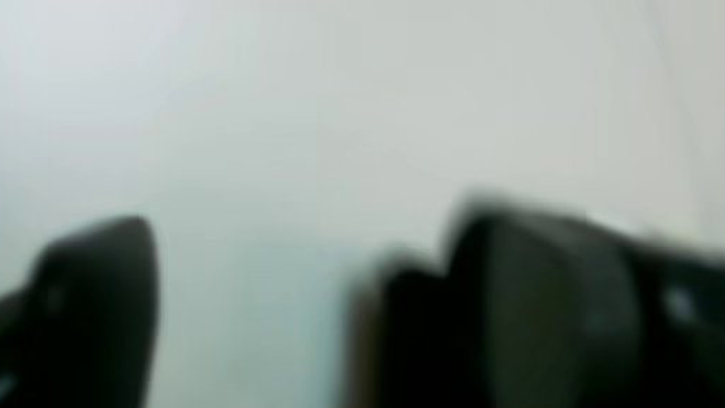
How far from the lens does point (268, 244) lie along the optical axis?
211 mm

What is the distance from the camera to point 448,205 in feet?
0.838

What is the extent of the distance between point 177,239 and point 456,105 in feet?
0.372

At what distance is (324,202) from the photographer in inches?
8.85

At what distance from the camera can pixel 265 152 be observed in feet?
0.707

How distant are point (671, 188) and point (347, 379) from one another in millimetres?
193

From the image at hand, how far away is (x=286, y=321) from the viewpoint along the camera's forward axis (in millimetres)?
210

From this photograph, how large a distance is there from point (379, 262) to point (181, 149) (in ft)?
0.227

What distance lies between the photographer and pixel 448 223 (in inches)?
10.00

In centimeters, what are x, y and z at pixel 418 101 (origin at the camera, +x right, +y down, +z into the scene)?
(1.8, -3.2, 25.4)

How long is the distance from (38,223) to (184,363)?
0.161 ft

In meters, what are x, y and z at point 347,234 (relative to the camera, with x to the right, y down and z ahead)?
(-0.005, 0.010, 0.228)

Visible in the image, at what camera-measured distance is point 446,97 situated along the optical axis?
263 millimetres

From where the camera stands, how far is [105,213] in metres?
0.184

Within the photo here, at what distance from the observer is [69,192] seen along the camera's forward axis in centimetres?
17.9

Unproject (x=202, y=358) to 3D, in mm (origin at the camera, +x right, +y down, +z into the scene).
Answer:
(-42, 40, 193)
